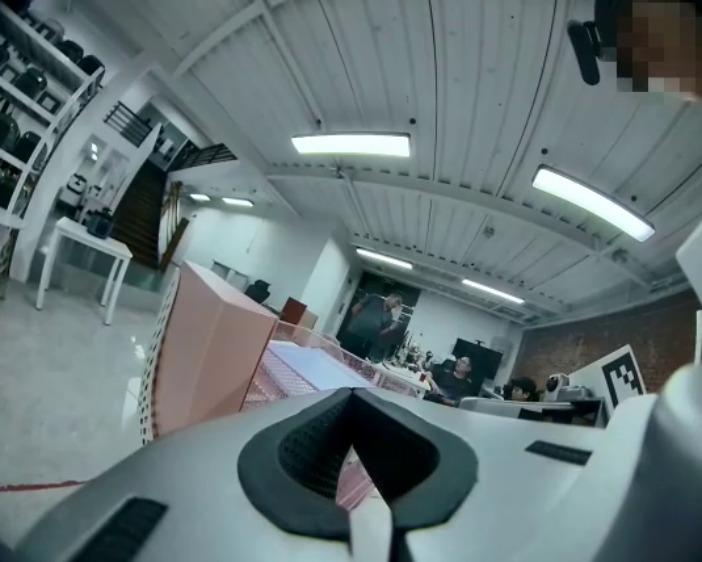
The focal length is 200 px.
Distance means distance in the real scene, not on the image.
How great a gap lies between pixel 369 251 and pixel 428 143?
245.6cm

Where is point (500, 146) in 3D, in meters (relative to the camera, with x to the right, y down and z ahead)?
(1.299, -1.192, 1.308)

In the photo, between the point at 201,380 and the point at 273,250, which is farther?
the point at 273,250

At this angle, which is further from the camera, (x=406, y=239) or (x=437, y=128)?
(x=406, y=239)

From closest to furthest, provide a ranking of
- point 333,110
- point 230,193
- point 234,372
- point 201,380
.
point 201,380, point 234,372, point 333,110, point 230,193

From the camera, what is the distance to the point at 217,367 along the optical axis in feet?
0.468

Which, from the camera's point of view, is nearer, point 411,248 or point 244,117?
point 244,117

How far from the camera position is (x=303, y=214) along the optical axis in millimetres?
4028

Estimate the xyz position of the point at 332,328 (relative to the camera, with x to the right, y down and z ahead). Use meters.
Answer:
(-0.456, 1.187, 4.791)

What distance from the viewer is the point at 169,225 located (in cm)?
359.0

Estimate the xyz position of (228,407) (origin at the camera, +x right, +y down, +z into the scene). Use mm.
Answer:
(-121, 124, 156)

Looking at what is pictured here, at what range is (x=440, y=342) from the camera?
441.7 cm

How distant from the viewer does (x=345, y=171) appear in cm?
227.4

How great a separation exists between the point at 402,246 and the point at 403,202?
141.8 cm

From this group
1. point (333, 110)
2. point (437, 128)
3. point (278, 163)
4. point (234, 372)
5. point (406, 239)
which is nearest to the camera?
point (234, 372)

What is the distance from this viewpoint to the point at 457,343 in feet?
13.865

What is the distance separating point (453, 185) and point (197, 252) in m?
5.723

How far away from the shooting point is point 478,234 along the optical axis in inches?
100.37

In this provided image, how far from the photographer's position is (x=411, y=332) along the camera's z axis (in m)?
4.599

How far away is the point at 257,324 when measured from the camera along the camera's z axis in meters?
0.168

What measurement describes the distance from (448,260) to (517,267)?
130.0 centimetres

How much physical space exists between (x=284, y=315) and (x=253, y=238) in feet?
6.538

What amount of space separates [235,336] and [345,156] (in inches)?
105.98
